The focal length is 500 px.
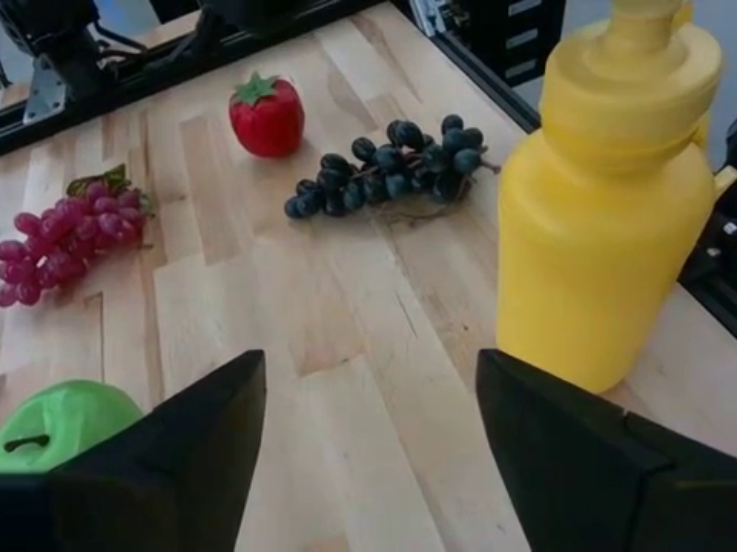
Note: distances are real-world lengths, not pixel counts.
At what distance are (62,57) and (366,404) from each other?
50.5cm

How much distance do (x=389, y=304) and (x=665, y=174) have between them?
0.187m

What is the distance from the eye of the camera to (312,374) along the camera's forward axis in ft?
1.010

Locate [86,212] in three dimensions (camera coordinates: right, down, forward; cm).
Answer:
(-22.8, -5.1, 38.3)

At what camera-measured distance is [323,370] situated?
1.011 feet

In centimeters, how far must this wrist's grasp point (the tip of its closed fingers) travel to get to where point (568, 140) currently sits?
10.4

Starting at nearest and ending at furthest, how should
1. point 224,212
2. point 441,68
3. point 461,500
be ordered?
1. point 461,500
2. point 224,212
3. point 441,68

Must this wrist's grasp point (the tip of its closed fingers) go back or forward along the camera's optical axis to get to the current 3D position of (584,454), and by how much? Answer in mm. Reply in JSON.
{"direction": "back", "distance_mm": 37}

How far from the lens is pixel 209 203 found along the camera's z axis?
1.397 feet

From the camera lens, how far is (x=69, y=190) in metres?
0.423

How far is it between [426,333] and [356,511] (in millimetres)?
111

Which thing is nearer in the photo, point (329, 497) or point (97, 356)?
point (329, 497)

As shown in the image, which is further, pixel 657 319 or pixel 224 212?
pixel 224 212

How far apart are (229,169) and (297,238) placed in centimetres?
12.2

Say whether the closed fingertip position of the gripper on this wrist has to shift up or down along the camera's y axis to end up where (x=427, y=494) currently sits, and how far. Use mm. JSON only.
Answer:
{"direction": "down", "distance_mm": 92}

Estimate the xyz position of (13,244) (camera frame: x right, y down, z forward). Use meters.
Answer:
(-0.276, -0.024, 0.362)

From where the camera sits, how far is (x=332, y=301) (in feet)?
1.114

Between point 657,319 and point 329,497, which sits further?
point 657,319

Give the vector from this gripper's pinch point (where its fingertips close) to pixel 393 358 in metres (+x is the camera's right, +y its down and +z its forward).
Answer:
(0.014, 0.030, 0.196)

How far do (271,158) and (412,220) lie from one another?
15.6 cm

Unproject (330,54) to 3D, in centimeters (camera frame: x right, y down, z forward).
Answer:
(-4.2, -24.2, 54.1)

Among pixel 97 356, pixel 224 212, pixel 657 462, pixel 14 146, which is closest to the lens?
pixel 657 462

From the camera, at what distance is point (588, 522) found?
7.2 centimetres

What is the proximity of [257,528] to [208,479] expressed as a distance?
0.220 metres

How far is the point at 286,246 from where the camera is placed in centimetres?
37.9

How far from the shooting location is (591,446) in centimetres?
7.1

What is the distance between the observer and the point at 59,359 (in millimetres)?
349
